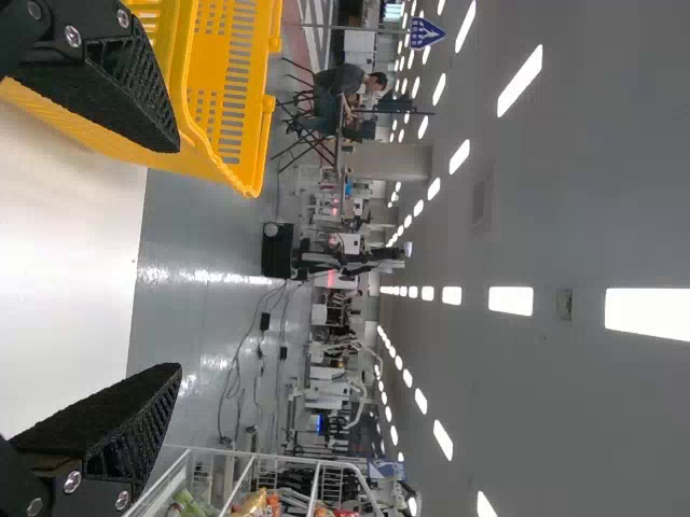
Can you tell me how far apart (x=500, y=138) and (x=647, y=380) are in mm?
3464

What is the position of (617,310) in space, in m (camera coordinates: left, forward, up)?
(-1.693, 2.669, -0.348)

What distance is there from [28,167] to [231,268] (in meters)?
3.162

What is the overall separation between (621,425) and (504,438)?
1.994 metres

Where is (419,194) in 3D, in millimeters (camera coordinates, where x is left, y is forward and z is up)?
(-1382, 8403, 1221)

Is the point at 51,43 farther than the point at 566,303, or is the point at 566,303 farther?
the point at 566,303

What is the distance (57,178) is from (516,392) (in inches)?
175.75

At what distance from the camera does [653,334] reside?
2.344 meters

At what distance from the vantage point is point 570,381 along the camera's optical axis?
3.237 m

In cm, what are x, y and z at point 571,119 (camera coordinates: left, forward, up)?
(-184.4, 350.2, 114.3)

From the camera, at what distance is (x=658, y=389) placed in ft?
7.646

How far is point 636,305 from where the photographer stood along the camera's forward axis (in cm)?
250.2

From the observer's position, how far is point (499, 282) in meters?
4.854

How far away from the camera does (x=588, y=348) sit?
119.55 inches

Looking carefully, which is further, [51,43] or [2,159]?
[2,159]

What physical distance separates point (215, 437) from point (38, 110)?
3.468 m

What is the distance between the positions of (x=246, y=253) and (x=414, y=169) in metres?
4.684

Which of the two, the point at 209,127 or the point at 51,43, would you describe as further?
the point at 209,127

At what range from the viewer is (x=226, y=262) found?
11.123ft

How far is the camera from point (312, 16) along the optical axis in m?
6.621

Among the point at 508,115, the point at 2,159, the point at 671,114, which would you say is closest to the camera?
the point at 2,159

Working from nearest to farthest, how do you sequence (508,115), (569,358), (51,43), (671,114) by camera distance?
(51,43) → (671,114) → (569,358) → (508,115)

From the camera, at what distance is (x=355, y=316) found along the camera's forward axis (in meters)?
8.873
